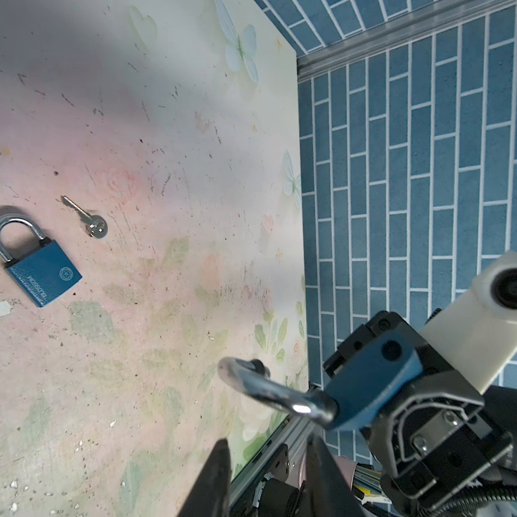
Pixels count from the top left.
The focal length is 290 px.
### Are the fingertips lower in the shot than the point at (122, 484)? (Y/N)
N

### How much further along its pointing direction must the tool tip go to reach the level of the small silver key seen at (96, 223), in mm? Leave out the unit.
195

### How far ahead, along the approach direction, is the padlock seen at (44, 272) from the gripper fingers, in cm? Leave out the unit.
14.0

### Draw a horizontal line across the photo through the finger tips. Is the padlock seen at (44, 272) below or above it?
above

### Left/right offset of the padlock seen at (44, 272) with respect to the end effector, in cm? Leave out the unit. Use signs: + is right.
-16.6

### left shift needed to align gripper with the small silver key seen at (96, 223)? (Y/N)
Y

